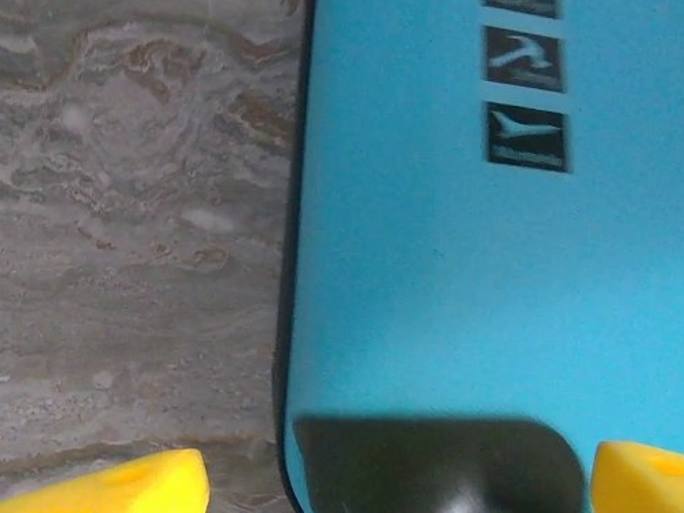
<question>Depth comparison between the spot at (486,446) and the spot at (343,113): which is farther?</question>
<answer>The spot at (343,113).</answer>
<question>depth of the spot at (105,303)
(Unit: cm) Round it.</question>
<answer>34 centimeters.</answer>
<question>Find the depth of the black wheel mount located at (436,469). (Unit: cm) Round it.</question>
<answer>13 centimeters.</answer>
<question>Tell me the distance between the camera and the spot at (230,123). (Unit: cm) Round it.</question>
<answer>38 centimeters.</answer>
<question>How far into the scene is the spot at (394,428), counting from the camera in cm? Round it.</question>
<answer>13 centimeters.</answer>
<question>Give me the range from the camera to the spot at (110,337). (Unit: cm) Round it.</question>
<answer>33 centimeters.</answer>
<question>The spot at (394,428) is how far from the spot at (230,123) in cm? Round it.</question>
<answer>30 centimeters.</answer>
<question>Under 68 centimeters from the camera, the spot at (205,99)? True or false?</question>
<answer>True.</answer>
